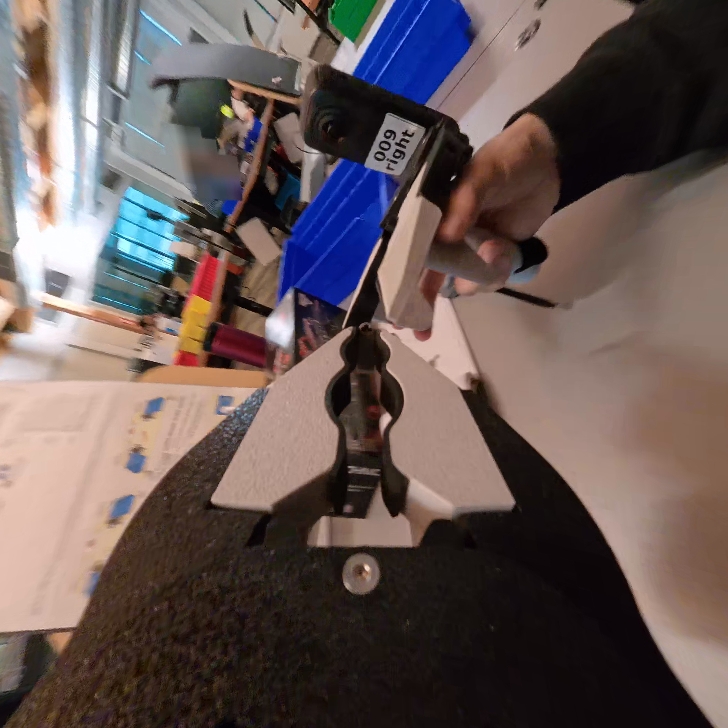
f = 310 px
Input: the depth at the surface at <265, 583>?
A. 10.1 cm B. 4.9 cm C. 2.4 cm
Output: B. 4.9 cm
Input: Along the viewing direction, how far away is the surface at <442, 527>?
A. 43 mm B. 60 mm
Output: B. 60 mm
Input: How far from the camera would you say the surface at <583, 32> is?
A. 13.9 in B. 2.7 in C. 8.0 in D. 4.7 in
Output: A. 13.9 in
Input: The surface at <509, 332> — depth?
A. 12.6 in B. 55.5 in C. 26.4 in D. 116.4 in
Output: A. 12.6 in
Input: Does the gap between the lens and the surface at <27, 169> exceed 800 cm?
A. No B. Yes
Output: A. No
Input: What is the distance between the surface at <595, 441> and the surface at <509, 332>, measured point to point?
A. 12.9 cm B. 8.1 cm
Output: A. 12.9 cm
